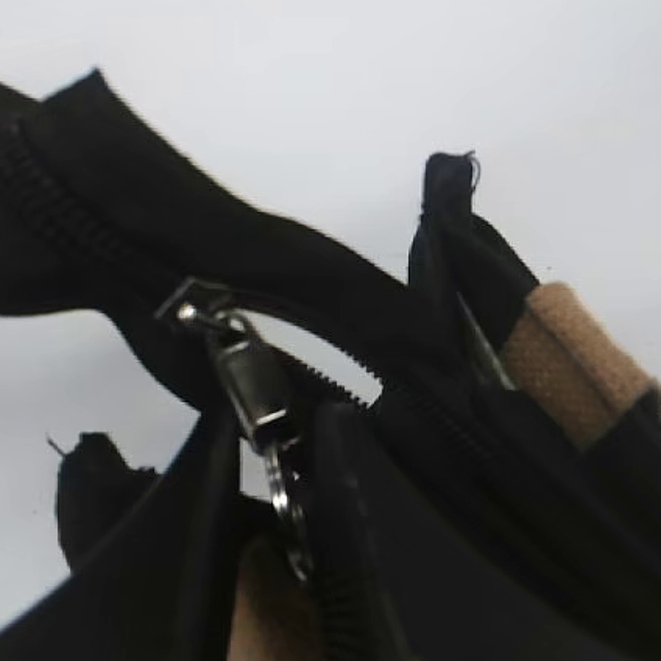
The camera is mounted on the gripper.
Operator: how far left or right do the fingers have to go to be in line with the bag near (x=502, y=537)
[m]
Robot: 0.037 m right.
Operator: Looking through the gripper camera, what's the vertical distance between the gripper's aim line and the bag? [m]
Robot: 0.012 m down.
